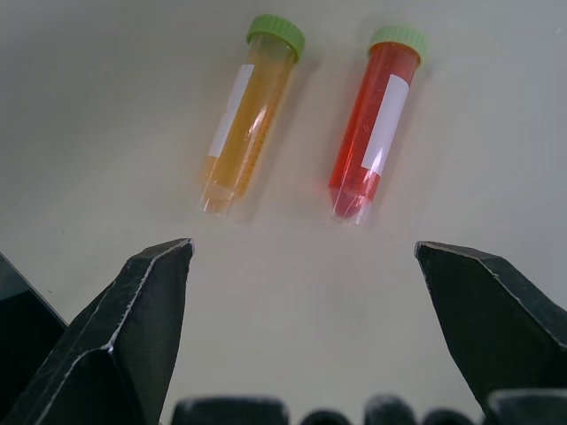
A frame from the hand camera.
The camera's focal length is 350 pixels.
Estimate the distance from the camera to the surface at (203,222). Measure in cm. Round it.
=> about 22 centimetres
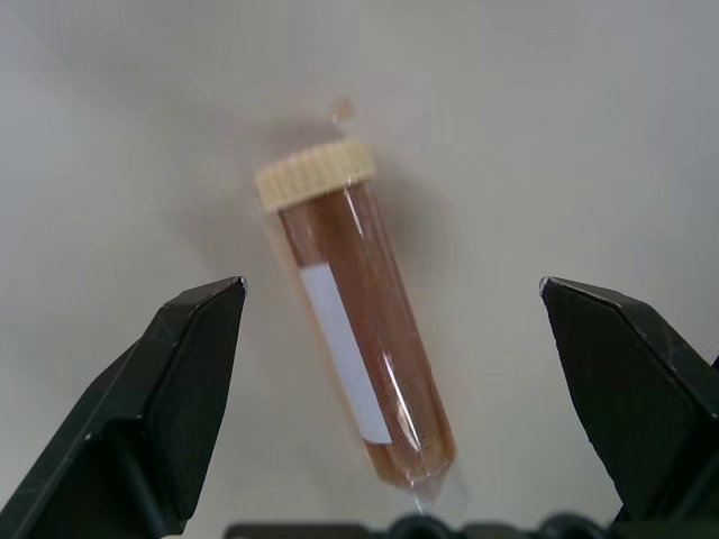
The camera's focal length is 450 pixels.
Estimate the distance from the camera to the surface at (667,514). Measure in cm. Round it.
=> about 7 centimetres
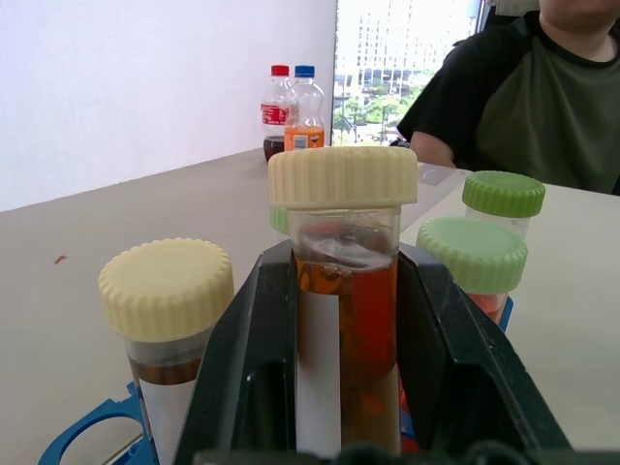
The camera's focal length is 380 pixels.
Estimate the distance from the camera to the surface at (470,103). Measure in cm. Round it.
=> about 82 centimetres
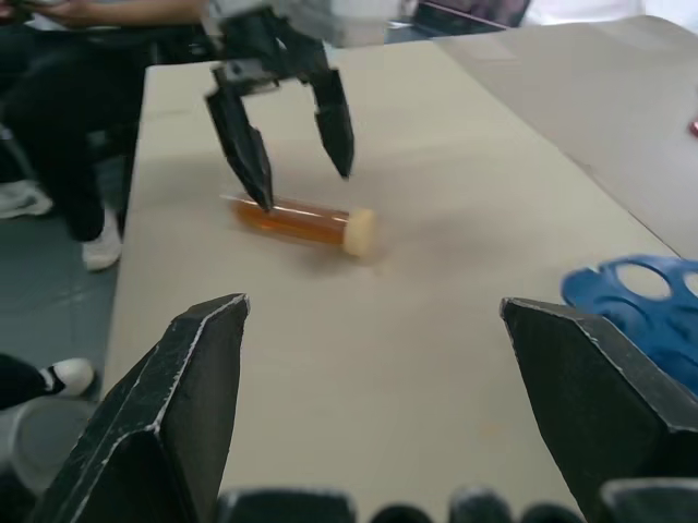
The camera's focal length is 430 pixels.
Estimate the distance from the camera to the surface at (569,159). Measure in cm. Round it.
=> about 41 centimetres
